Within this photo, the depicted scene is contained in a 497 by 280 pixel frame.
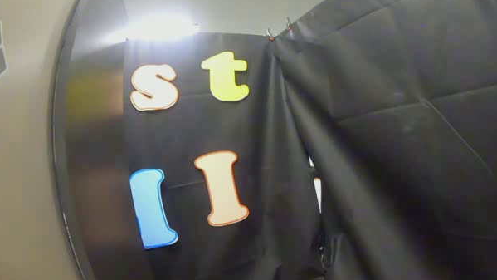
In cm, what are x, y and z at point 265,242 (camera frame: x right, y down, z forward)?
(6.7, 47.3, 99.6)

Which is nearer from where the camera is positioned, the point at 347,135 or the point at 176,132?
the point at 347,135

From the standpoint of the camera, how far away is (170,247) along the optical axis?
2.722 feet

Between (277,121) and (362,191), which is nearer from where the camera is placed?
(362,191)

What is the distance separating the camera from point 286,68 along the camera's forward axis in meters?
1.144

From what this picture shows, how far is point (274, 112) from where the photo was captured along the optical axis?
1140 mm

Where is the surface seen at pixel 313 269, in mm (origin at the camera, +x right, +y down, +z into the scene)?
(250, 560, 878)

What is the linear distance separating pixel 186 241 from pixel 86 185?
0.672 metres

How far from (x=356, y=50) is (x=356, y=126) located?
0.279 m

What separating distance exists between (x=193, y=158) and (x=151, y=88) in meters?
0.358

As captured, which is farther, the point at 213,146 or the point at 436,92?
the point at 213,146

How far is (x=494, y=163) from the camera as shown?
356 millimetres

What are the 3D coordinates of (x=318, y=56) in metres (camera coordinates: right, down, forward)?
(0.249, -0.370, 0.935)

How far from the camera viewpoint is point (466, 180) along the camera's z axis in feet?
1.360

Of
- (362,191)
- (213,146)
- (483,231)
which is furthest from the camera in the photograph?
(213,146)

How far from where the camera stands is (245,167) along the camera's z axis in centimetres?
104.7

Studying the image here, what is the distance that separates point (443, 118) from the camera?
47.9 centimetres

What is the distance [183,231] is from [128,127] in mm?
466

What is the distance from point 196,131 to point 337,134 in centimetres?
51.6

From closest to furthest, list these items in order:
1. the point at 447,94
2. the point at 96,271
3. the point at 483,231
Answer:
the point at 96,271 < the point at 483,231 < the point at 447,94

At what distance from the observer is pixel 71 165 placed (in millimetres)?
261

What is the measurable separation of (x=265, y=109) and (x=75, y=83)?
92.0 centimetres

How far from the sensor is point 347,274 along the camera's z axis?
76.9 centimetres
